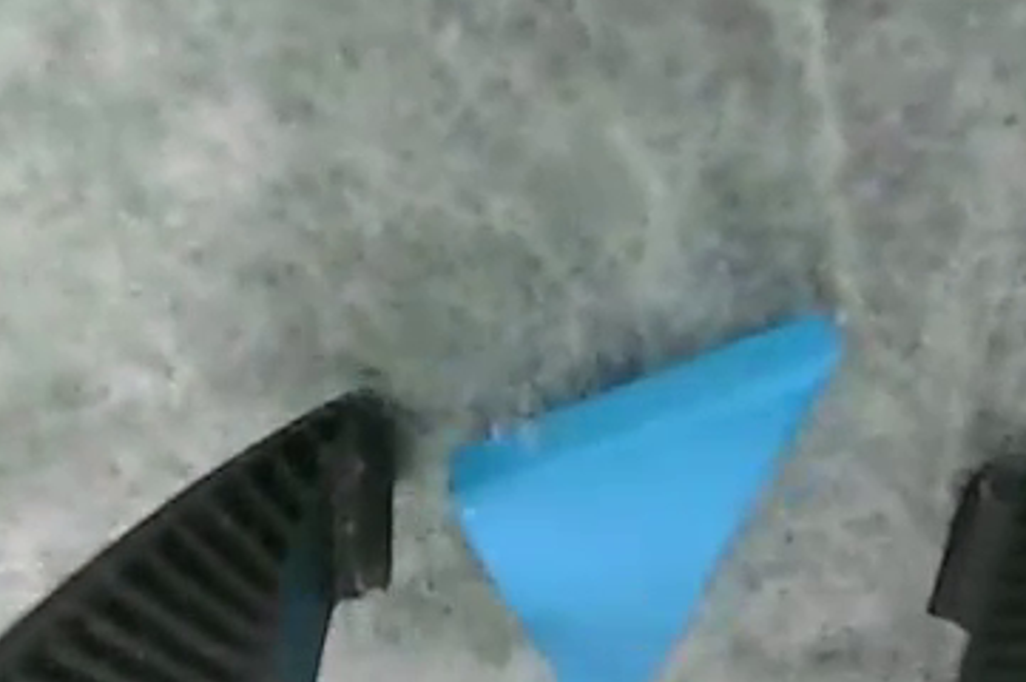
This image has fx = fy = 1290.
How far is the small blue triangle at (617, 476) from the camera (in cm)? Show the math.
Physical size ≈ 2.0 cm
Opposite edges: (524, 423), (729, 541)
Size in the image = sqrt((729 - 524)^2 + (541 - 423)^2) = 237 px
Depth = focal length * physical size / size in the image = 1290 * 2.0 / 237 = 10.9 cm
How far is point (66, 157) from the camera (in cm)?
10.9
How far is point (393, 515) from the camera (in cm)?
12.2
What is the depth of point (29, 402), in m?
0.119
